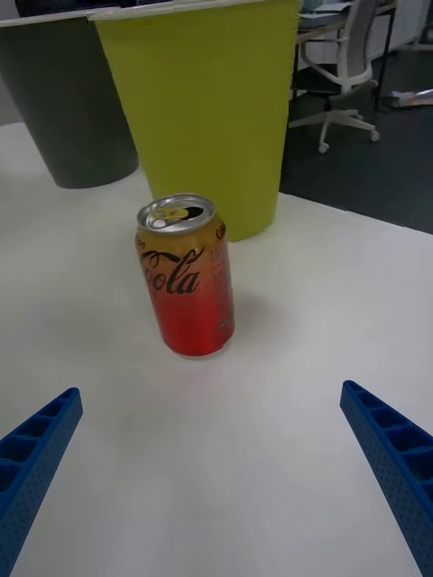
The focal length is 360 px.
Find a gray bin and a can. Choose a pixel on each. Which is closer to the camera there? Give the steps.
Gray bin: pixel (63, 104), depth ≈ 52.0 cm
Can: pixel (187, 277), depth ≈ 24.4 cm
Comparison: 24.4 < 52.0
Closer: can
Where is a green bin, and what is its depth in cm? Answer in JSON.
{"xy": [203, 113], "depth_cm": 32.9}
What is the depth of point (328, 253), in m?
0.405
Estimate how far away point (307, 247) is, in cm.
41.8
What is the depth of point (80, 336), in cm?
33.9
